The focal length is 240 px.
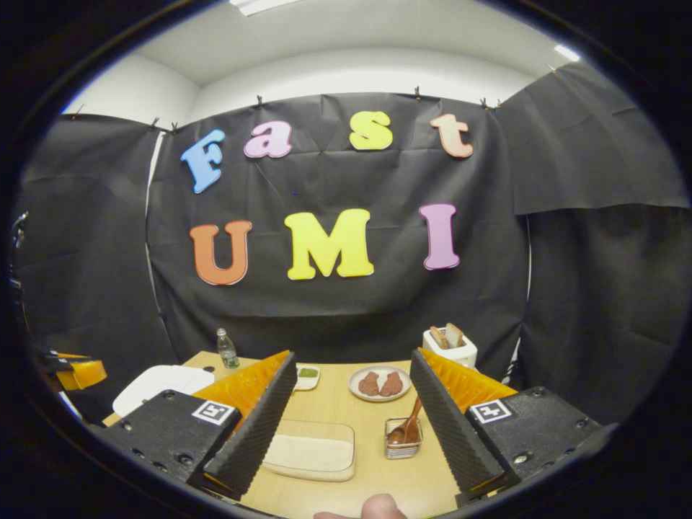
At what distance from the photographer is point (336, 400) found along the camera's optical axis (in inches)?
22.50

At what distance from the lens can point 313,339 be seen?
936mm

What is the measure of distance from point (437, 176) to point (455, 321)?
29.86 inches

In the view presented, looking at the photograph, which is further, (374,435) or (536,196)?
(536,196)

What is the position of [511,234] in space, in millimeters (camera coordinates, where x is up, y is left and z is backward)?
(141, -796, -912)

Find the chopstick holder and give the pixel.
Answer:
(403, 443)

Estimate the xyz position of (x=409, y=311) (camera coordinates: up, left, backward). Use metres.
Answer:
(-0.247, -0.270, -0.940)

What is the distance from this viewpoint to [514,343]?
887 millimetres

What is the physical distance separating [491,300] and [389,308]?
0.50 metres

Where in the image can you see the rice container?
(309,454)

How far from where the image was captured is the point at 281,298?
944 mm

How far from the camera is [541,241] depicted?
784 mm

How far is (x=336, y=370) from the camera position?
2.471 feet

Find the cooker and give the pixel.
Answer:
[163, 382]

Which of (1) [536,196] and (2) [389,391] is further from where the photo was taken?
(1) [536,196]

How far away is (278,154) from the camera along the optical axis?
3.085 feet

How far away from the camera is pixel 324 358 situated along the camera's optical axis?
0.94m

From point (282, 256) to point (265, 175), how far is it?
16.59 inches

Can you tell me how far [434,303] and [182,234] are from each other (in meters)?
1.20

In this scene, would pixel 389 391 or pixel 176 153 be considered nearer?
pixel 389 391
